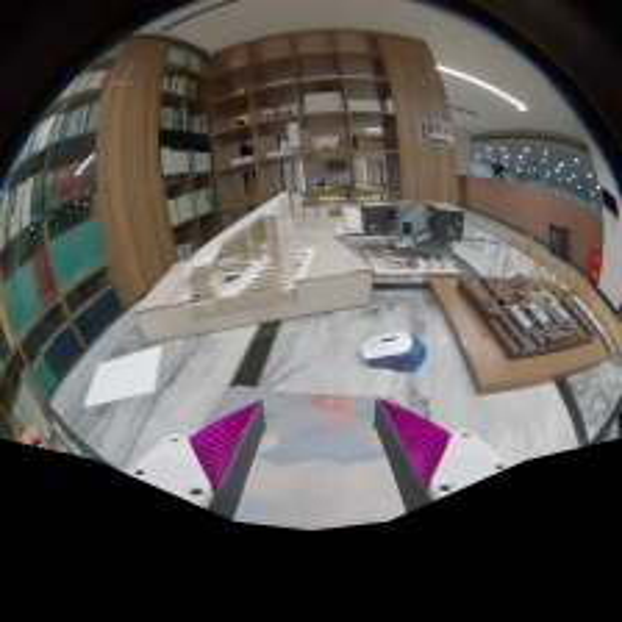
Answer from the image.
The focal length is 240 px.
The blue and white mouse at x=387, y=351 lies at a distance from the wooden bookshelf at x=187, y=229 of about 98.8 in.
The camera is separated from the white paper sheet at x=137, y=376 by 14.7 in.
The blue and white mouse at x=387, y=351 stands 1.3 in high.
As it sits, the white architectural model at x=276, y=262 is 8.7 in tall.
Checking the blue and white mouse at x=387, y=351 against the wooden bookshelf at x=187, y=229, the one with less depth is the blue and white mouse.
